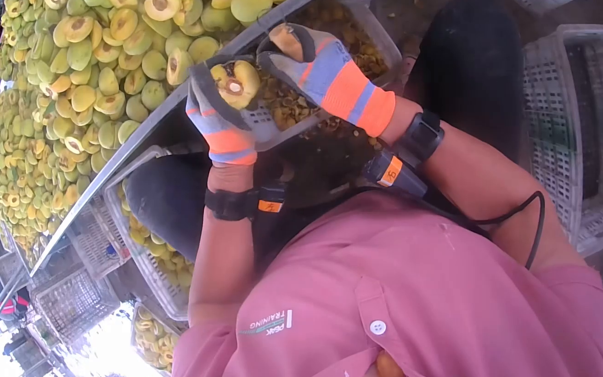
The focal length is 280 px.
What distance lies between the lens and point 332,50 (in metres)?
0.257

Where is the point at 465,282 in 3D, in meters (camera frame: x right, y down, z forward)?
(0.120, 0.067, 0.172)

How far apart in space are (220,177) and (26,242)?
153.0 centimetres

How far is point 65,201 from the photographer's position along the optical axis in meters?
0.609

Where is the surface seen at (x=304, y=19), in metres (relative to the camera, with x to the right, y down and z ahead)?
(0.016, -0.401, 0.587)

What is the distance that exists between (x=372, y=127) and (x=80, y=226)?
1392mm

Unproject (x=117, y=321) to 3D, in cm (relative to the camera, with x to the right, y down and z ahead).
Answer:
(-144.2, 108.5, 171.6)

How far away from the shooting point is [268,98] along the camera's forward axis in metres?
0.708

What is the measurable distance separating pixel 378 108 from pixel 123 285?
5.878ft

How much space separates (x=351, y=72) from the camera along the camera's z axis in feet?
0.860

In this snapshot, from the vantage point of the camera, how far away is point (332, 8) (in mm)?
560

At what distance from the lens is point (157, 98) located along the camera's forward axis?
442 mm

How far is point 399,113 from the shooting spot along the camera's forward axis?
26.3 centimetres

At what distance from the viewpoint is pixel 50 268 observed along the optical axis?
179.2 cm

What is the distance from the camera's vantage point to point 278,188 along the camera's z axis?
34.3 cm

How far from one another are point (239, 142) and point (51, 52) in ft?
1.703

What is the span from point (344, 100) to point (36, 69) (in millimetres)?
649
